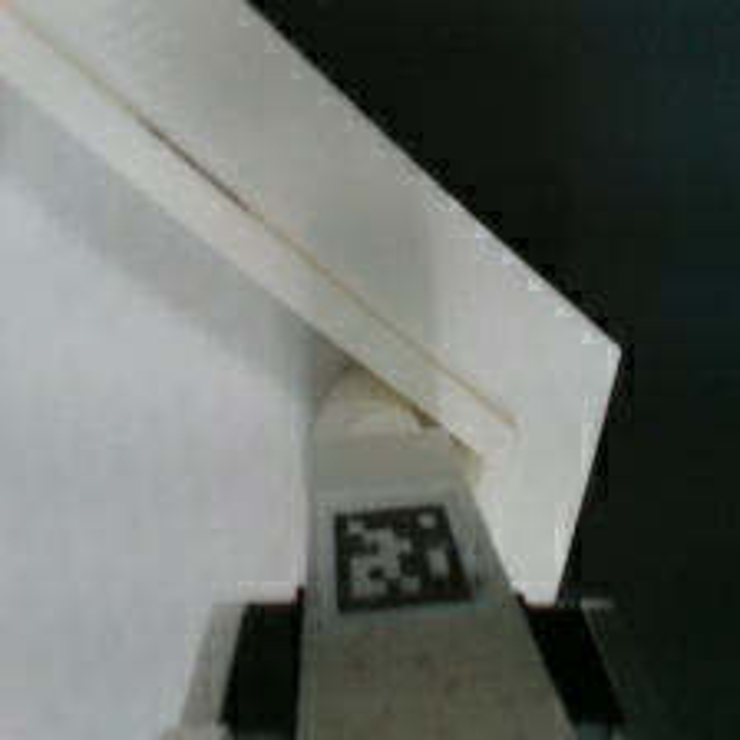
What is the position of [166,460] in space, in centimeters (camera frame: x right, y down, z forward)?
(-5.4, 1.4, 13.6)

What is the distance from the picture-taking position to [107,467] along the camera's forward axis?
134 millimetres

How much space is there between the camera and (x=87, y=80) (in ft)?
0.329

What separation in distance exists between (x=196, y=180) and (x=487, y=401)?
0.225ft

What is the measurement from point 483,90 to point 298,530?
84 mm

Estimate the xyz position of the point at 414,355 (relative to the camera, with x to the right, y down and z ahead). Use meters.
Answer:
(0.009, -0.001, 0.116)

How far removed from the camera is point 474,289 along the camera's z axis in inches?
4.59

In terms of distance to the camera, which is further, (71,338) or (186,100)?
(71,338)

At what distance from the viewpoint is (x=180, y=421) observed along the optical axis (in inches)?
5.33

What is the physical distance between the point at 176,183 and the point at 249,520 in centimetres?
5.7

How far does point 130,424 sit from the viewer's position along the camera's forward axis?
0.134 metres

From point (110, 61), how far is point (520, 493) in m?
0.102

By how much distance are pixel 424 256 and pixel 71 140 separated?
0.085 meters

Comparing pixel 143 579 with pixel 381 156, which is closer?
pixel 381 156

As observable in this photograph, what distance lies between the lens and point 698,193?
15.6 centimetres

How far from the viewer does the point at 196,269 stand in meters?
0.132

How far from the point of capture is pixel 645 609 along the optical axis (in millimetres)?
170

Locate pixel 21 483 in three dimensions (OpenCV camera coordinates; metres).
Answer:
(-0.089, 0.017, 0.132)

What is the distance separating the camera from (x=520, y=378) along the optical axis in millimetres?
121

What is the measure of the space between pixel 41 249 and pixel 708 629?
20.9 centimetres

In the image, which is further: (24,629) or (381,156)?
(24,629)
